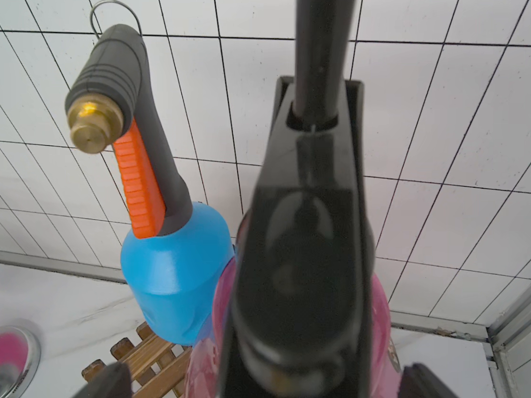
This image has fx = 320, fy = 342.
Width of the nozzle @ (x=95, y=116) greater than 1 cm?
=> Yep
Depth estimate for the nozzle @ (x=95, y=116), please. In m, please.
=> 0.131 m.
